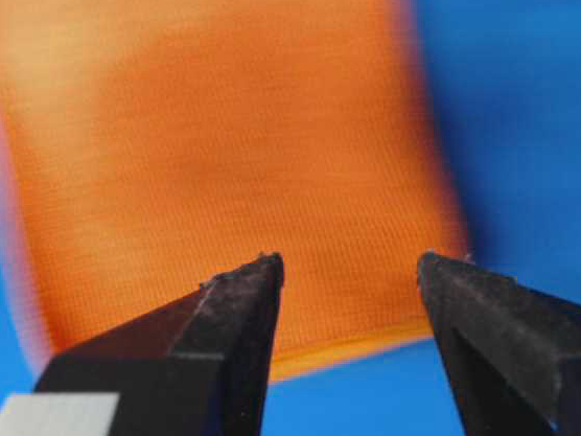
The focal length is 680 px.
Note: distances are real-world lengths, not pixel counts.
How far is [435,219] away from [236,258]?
0.214 ft

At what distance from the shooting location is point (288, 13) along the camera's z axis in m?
0.222

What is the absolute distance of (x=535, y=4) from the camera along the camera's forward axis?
211 millimetres

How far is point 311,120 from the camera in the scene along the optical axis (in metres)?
0.220

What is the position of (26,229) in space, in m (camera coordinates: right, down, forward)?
(-0.092, 0.004, 0.237)

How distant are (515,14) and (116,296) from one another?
0.158 m

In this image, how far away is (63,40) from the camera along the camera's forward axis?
235 millimetres

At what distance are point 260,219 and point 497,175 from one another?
0.251ft

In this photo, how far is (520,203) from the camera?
0.696 ft

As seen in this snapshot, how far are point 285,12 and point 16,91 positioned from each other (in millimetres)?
98

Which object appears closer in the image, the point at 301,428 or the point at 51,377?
the point at 51,377

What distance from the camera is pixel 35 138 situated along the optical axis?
0.237 metres

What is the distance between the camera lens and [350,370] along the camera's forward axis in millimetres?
220

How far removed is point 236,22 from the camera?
0.225 m

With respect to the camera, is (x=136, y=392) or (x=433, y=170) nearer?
(x=136, y=392)

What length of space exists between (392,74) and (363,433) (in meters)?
0.116

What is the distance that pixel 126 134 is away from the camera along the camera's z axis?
23.0 cm

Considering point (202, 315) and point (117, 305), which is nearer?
point (202, 315)

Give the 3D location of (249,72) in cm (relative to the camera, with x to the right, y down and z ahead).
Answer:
(-1.3, -4.7, 22.4)

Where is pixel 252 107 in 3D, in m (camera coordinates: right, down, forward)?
(-0.012, -0.036, 0.223)

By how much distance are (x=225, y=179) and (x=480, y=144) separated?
8.2 centimetres
